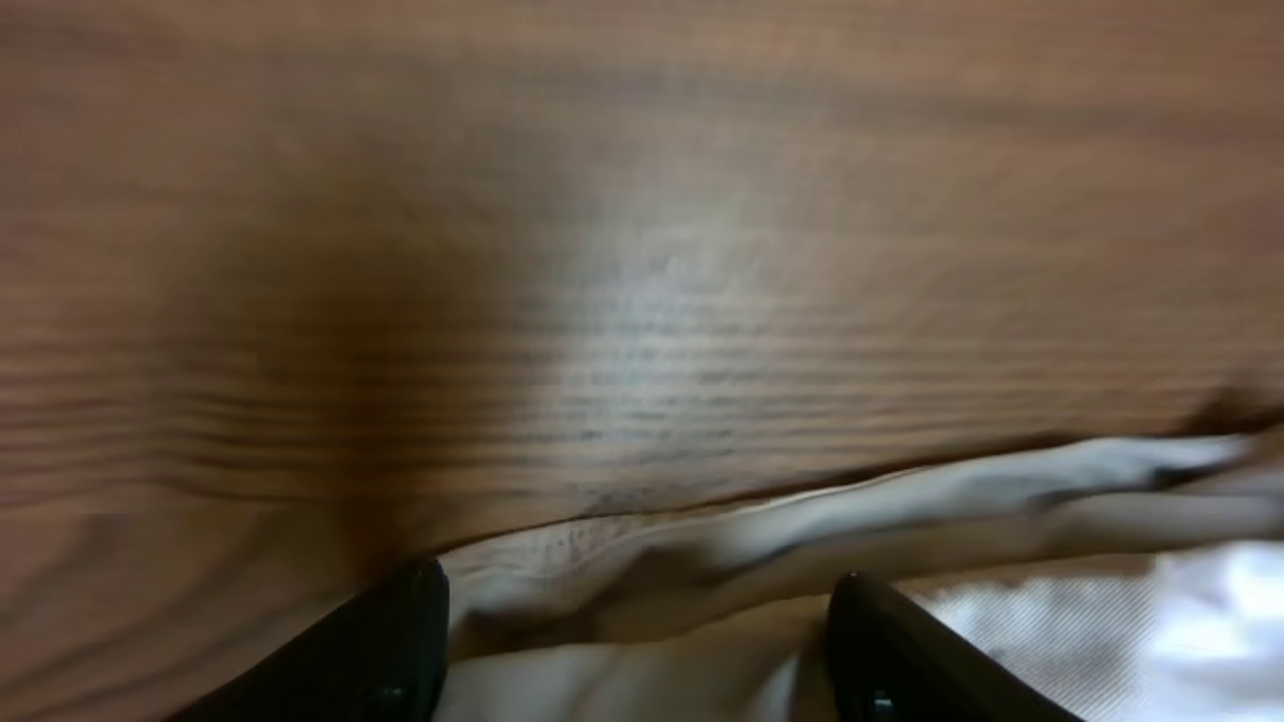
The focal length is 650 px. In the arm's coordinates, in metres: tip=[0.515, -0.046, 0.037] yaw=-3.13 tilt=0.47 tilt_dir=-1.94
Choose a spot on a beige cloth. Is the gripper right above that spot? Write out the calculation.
Beige cloth: pixel (634, 618)
Going straight down, the gripper lands at: (600, 517)
Gap right in the image ≈ 0.008 m
Gap up in the image ≈ -0.021 m
Image right, in the arm's axes = (cos(yaw), sin(yaw)) = (cos(-3.13), sin(-3.13)) = (-1.000, -0.012)
Image up, in the arm's axes = (-sin(yaw), cos(yaw)) = (0.012, -1.000)
Move = gap right × image right + gap up × image up = 0.008 × (-1.000, -0.012) + (-0.021) × (0.012, -1.000) = (-0.008, 0.021) m
Target = tip + move = (0.515, -0.046) + (-0.008, 0.021) = (0.507, -0.025) m
Distance to move = √((-0.008)² + 0.021²) = 0.022 m
Lined up (within 0.02 m)? 0.022 ≥ 0.02, so no
